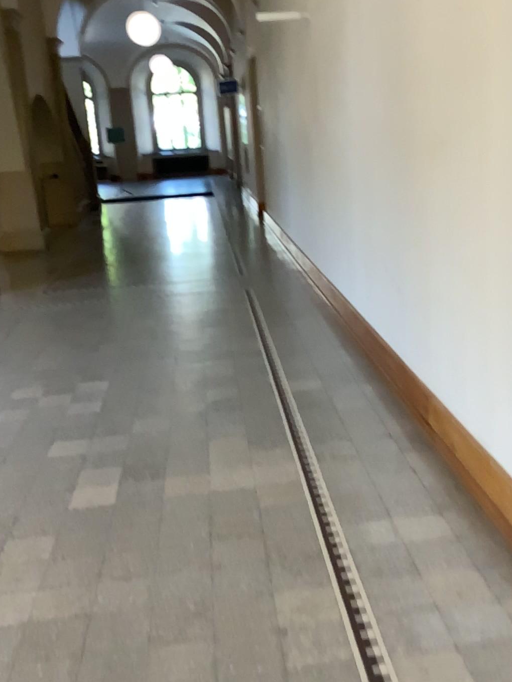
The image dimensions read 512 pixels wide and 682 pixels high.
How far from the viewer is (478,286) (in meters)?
3.01

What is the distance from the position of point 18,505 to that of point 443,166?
2.28 meters

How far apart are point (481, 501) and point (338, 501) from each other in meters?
0.56

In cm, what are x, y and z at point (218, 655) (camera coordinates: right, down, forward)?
(-11, 92, 237)

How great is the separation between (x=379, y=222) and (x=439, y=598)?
8.04 feet

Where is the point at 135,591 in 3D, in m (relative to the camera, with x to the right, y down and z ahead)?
(-0.40, 0.84, 2.74)

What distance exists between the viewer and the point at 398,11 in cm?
363

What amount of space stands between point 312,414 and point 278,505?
3.16 feet

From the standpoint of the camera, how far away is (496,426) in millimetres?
2965

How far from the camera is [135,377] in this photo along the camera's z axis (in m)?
5.00

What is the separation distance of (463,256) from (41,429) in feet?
7.89

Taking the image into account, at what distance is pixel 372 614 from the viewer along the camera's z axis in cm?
249

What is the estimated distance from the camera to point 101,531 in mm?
3159

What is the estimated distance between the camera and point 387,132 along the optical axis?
408cm

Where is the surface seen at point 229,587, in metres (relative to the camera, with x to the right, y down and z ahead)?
(-0.09, 0.83, 2.72)

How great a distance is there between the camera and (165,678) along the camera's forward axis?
2.30 metres

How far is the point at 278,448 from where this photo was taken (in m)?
3.78
